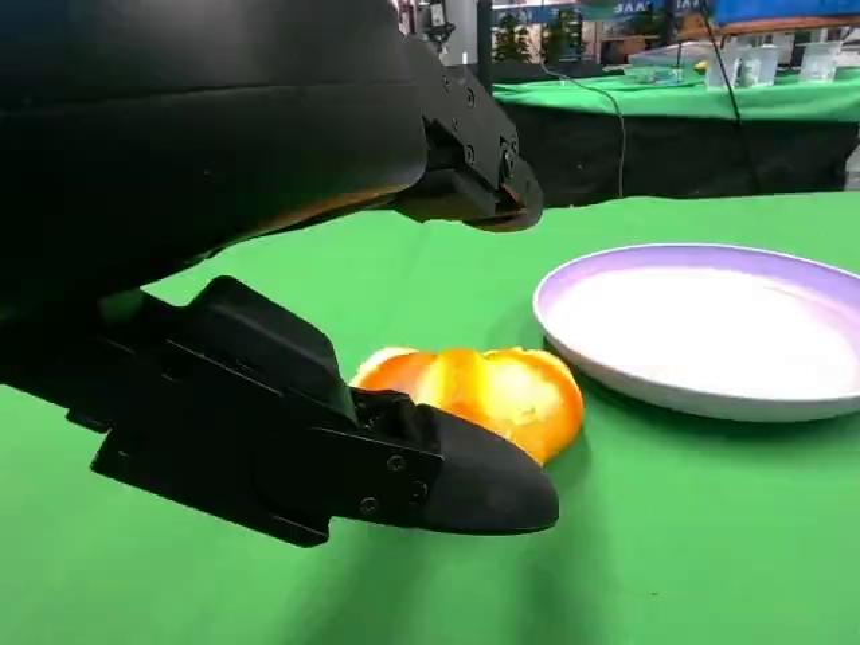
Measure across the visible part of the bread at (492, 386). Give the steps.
Physical span ≈ 8.7 cm
Edge pixels: (399, 347), (582, 425)
Span in the image = √((582 - 399)² + (425 - 347)²) = 199 px
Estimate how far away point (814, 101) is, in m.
0.830
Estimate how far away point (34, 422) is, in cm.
28.4
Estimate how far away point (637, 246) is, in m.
0.381
